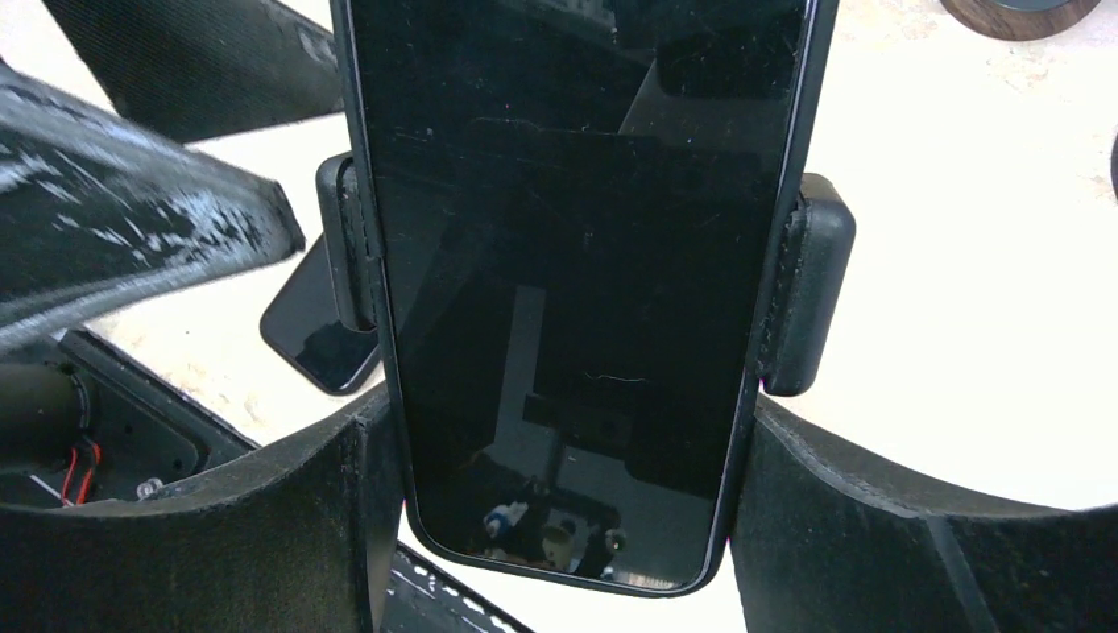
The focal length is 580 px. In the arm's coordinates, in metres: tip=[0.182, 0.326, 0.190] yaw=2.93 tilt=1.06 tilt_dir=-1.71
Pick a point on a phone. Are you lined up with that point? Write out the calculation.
Phone: pixel (580, 132)
Going straight down, the gripper lands at: (563, 384)
Offset right in the picture ~ 0.012 m
Offset up in the picture ~ 0.033 m
Picture right, in the arm's axes = (cos(yaw), sin(yaw)) = (cos(2.93), sin(2.93)) = (-0.978, 0.210)
Picture up, in the arm's axes = (-sin(yaw), cos(yaw)) = (-0.210, -0.978)
Move = offset right * picture right + offset up * picture up = 0.012 * (-0.978, 0.210) + 0.033 * (-0.210, -0.978) = (-0.019, -0.030) m
Target = tip + move = (0.182, 0.326) + (-0.019, -0.030) = (0.163, 0.296) m
Distance to move = sqrt((-0.019)**2 + (-0.030)**2) = 0.036 m
Lined up (within 0.02 m)? 0.036 >= 0.02, so no
